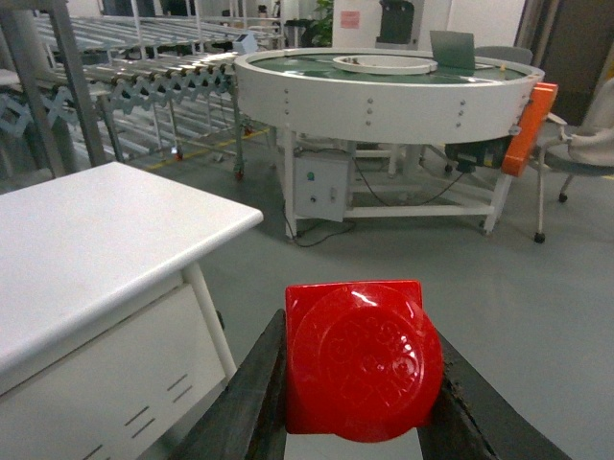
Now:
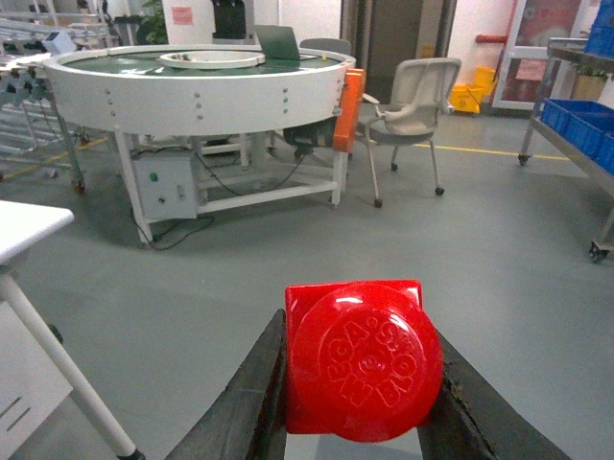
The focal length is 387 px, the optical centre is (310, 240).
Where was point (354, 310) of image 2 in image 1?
moved
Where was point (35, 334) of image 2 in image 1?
[206, 319]
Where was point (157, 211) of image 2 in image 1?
[307, 209]
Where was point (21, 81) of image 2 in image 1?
[213, 77]
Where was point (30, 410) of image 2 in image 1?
[192, 388]
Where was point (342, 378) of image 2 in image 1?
moved
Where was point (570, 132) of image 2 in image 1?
out of view
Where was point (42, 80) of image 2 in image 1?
[229, 76]
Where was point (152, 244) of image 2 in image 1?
[295, 239]
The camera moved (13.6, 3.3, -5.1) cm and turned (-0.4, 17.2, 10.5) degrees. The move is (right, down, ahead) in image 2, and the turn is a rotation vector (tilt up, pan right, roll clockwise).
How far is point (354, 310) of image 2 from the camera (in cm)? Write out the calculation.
In image 1: it moved, so can't triangulate
Depth: about 7.3 cm
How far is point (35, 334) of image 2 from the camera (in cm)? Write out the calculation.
In image 1: (206, 319)
Lens distortion: small
With the camera's turn undone = (206, 319) rotated by (0.4, -17.2, -10.5) degrees = (86, 358)
Parallax in x = 86 - 35 = 51 px
Pixels from centre = 86 - 310 = -224 px
Depth = (focal length * move right - pixels from centre * move ahead) / parallax = (387 * 13.6 - (-224) * (-5.1)) / 51 = (5263.2 - 1142.4) / 51 = 4120.8 / 51 = 80.8 cm
